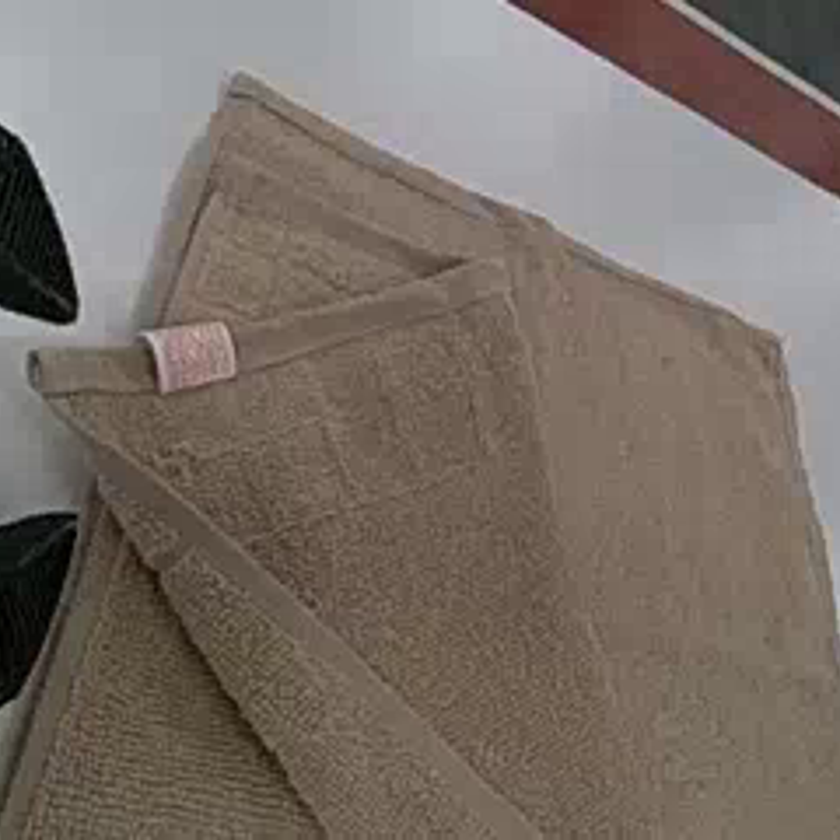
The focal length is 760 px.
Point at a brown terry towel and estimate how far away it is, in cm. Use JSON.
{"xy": [474, 628], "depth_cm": 26.5}
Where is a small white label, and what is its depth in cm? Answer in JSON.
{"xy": [197, 344], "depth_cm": 24.3}
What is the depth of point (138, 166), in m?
0.289
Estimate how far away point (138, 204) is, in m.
0.281
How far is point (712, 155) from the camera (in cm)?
49.7
